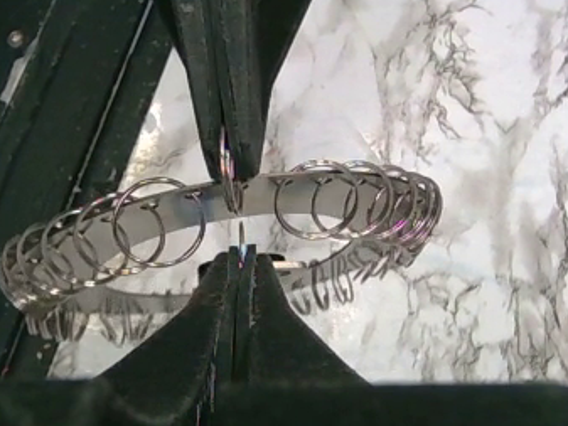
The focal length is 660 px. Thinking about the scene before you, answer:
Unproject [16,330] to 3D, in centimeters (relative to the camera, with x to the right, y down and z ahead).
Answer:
(-16.5, 7.2, 40.6)

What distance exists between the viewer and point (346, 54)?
48.9 centimetres

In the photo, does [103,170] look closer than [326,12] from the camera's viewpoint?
Yes

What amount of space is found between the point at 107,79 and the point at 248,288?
14.92 inches

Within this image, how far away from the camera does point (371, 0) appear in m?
0.507

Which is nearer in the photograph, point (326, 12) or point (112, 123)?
point (112, 123)

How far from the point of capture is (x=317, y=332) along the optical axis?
0.421 meters

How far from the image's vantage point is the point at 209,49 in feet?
0.479

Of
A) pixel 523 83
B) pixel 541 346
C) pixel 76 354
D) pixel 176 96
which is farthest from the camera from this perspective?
pixel 523 83

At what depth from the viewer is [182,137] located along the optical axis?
45.5 cm

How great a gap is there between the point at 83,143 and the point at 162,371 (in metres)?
0.389

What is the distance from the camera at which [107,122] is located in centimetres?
45.6

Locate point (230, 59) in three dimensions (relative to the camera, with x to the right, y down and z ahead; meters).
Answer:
(-0.012, -0.034, 0.145)

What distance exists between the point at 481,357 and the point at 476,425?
0.417m

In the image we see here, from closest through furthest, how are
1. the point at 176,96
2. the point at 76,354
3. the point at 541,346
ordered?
the point at 76,354, the point at 541,346, the point at 176,96

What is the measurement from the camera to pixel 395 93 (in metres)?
0.482

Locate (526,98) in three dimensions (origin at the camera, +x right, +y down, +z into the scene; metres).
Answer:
(0.181, -0.086, 0.491)

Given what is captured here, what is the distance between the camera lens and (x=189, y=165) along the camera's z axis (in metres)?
0.449

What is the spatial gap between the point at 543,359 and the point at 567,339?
0.072ft

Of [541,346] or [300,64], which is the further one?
[300,64]

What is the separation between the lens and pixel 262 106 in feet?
0.515

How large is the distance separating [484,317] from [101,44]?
32.6 centimetres

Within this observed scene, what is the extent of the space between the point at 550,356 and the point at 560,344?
1.1 cm
